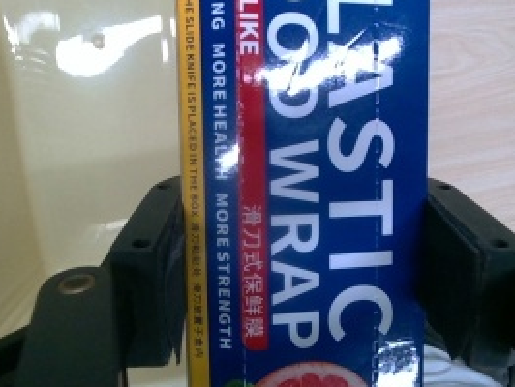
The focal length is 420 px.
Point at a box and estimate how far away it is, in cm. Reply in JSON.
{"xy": [304, 20], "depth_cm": 8.3}
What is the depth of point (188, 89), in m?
0.08
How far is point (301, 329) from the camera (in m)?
0.09
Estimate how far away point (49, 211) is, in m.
0.33
